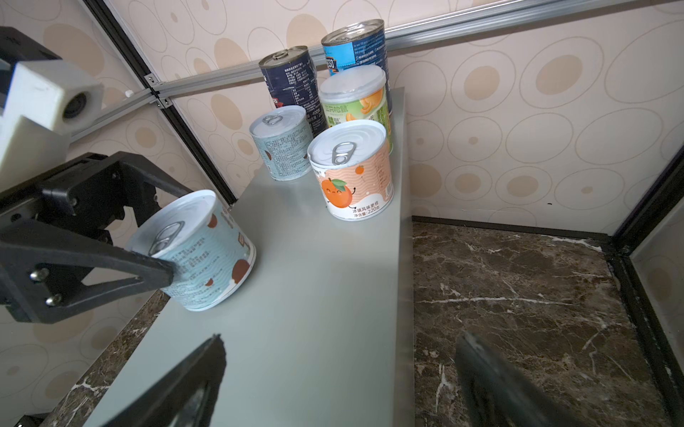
Depth reading at the counter at <314, 295>? In cm, please. -> 19 centimetres
The spot at <383, 131> — depth? In cm, please. -> 21 centimetres
Give the depth of the spot at <164, 358> relative to the camera. In cm, please. -> 18 centimetres
Along the camera's optical axis, how much farther is the spot at <346, 298> than the spot at <471, 377>? In cm, please. -> 10 centimetres
I need to know if the spot at <296, 156> is closer than 13 centimetres to the camera. Answer yes or no. -> no
